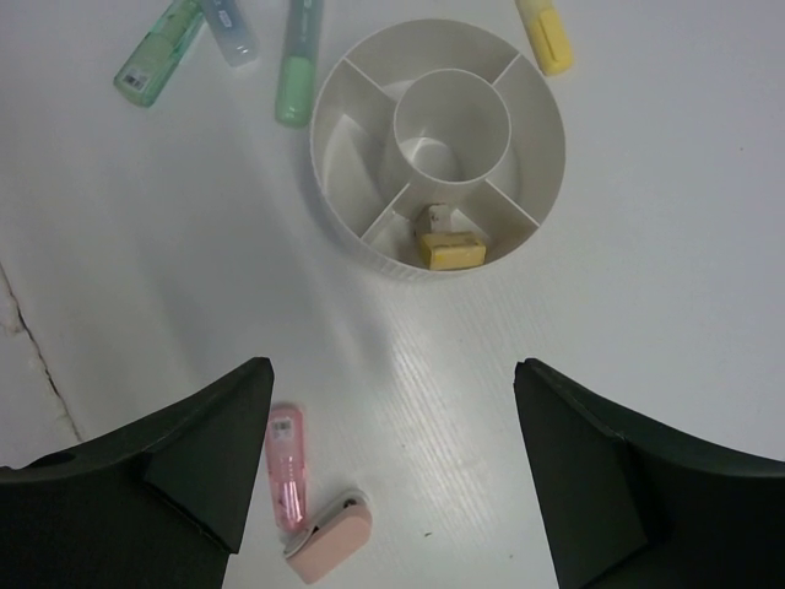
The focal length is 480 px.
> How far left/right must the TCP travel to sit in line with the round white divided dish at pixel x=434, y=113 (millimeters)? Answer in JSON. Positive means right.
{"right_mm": 26}
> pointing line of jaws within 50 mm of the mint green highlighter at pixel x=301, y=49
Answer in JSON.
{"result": false}
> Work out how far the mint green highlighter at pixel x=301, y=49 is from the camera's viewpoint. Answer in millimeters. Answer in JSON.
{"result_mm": 350}
